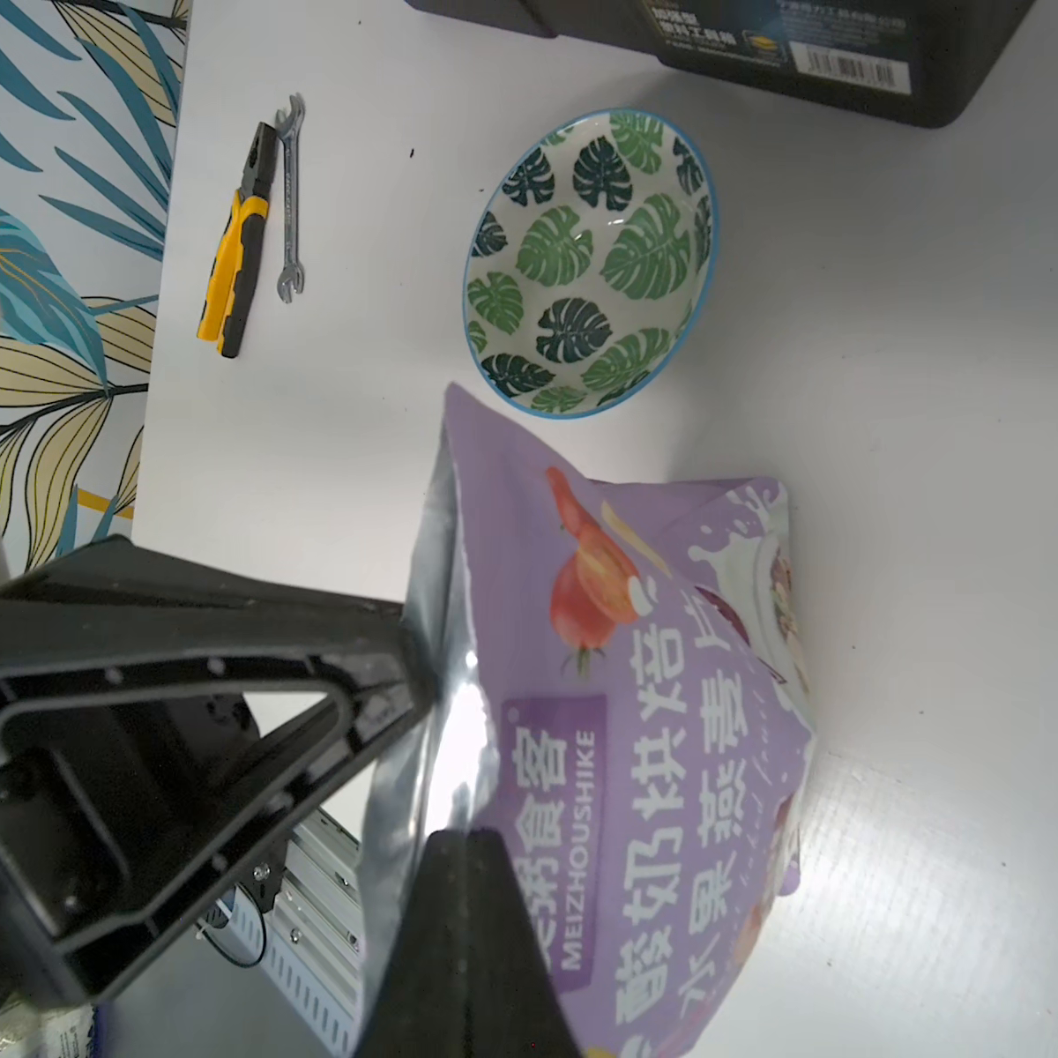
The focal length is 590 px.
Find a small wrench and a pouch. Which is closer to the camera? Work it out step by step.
Small wrench: pixel (291, 201), depth ~ 47.2 cm
Pouch: pixel (654, 733), depth ~ 12.4 cm
Comparison: 12.4 < 47.2
Answer: pouch
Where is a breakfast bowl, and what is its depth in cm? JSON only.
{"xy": [591, 265], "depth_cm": 30.5}
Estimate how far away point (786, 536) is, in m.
0.240
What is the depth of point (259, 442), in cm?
50.3
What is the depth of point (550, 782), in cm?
10.5
